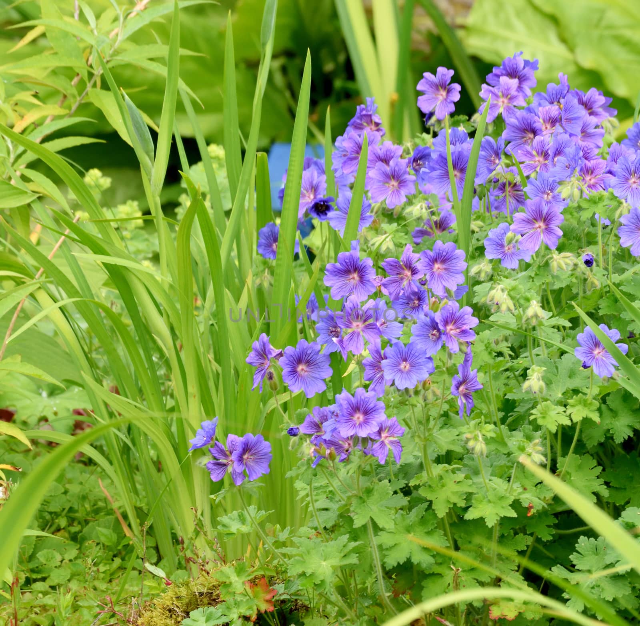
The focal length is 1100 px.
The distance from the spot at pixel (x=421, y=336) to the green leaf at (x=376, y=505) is 12 cm.
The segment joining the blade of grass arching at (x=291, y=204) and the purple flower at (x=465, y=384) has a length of 24 cm.
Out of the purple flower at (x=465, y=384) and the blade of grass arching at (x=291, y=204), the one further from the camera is the blade of grass arching.
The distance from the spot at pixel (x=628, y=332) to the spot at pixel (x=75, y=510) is 57 cm.
